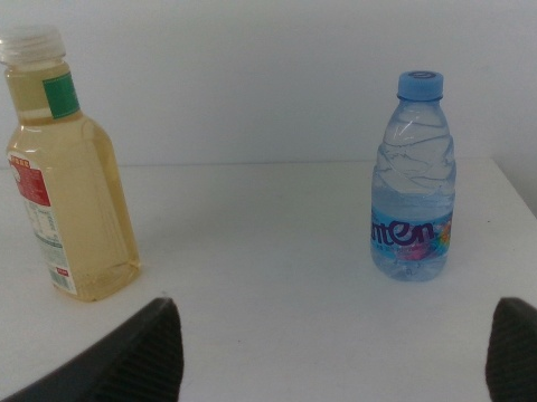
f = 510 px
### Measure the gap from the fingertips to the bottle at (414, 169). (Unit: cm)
26.3 cm.

